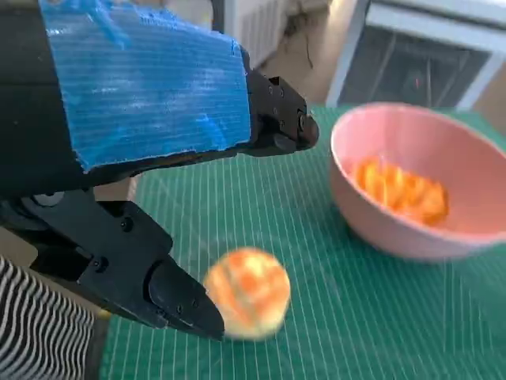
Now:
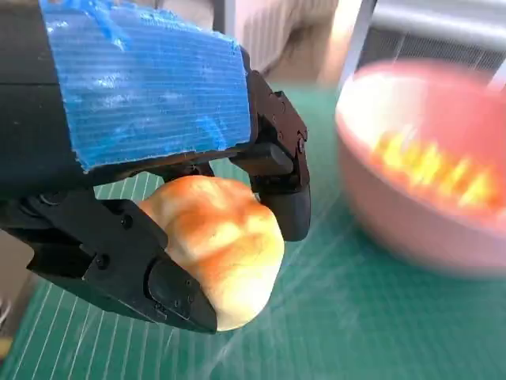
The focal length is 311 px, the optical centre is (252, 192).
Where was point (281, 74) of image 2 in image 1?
[278, 65]
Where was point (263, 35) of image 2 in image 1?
[262, 29]
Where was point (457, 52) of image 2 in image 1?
[443, 53]
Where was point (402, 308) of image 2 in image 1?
[377, 285]
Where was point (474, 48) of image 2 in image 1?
[459, 50]
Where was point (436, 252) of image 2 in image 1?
[399, 246]
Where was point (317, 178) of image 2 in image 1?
[316, 186]
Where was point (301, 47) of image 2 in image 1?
[298, 37]
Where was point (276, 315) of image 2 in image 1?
hidden
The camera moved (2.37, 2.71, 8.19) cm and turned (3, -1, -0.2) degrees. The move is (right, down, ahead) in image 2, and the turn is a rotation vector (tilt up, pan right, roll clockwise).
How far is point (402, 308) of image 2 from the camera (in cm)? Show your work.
Match in image 1: (377, 285)
Lens distortion: small
With the camera's turn undone = (377, 285) rotated by (-3, 1, 0.2) degrees = (385, 304)
Parallax in x = 385 − 402 = -17 px
Pixels from centre = 385 − 252 = 133 px
Depth = (focal length × move right − pixels from centre × move ahead) / parallax = (311 × 2.37 − 133 × 8.19) / (-17) = (737.07 − 1089.27) / (-17) = -352.2 / (-17) = 20.7 cm
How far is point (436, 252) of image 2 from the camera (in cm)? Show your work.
Match in image 1: (399, 246)
Lens distortion: small
With the camera's turn undone = (399, 246) rotated by (-3, 1, 0.2) degrees = (407, 264)
Parallax in x = 407 − 436 = -29 px
Pixels from centre = 407 − 252 = 155 px
Depth = (focal length × move right − pixels from centre × move ahead) / parallax = (311 × 2.37 − 155 × 8.19) / (-29) = (737.07 − 1269.45) / (-29) = -532.38 / (-29) = 18.4 cm
